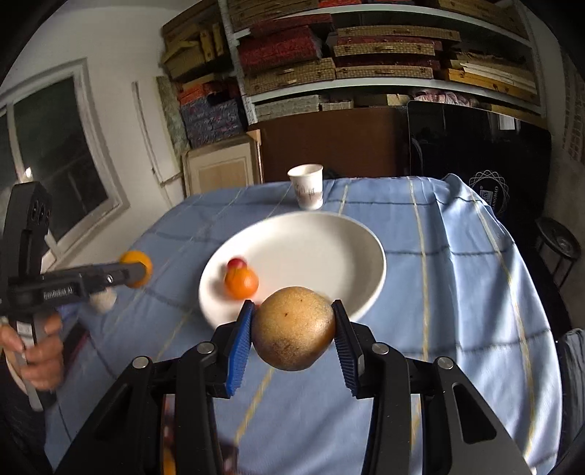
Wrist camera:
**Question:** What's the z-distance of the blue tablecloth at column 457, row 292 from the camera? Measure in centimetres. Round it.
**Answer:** 22 centimetres

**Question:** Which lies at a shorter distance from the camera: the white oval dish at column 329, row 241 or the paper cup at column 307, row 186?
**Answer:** The white oval dish

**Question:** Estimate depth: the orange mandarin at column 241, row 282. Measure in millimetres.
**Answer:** 276 millimetres

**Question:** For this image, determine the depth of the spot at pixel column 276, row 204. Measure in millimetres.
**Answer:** 532 millimetres

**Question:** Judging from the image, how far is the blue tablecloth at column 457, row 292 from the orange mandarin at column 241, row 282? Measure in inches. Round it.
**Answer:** 11 inches

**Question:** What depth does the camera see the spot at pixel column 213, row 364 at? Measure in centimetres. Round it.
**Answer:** 7 centimetres

